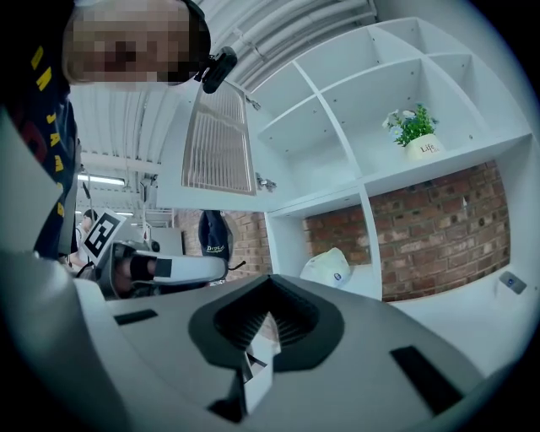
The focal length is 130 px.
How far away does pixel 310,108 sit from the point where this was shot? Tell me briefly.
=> From the viewpoint of this photo, pixel 310,108 is 35.8 cm away.
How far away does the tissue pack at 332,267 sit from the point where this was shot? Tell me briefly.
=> From the viewpoint of this photo, the tissue pack at 332,267 is 31.4 cm away.
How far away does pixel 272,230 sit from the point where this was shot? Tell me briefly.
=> From the viewpoint of this photo, pixel 272,230 is 39.8 cm away.
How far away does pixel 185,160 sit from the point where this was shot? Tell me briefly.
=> From the viewpoint of this photo, pixel 185,160 is 24.3 cm away.
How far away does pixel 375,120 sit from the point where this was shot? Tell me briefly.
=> From the viewpoint of this photo, pixel 375,120 is 37.9 cm away.
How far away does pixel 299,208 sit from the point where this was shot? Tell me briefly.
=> From the viewpoint of this photo, pixel 299,208 is 34.0 cm away.
